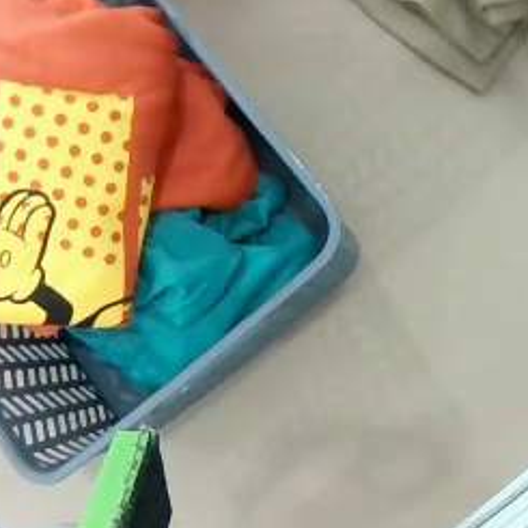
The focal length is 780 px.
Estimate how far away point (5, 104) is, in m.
0.382
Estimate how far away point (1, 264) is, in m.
0.397
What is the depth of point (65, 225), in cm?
39.7
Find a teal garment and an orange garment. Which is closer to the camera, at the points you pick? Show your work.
Teal garment: pixel (210, 264), depth ≈ 44.4 cm
Orange garment: pixel (65, 123), depth ≈ 38.9 cm
Depths: 38.9 < 44.4
Answer: orange garment
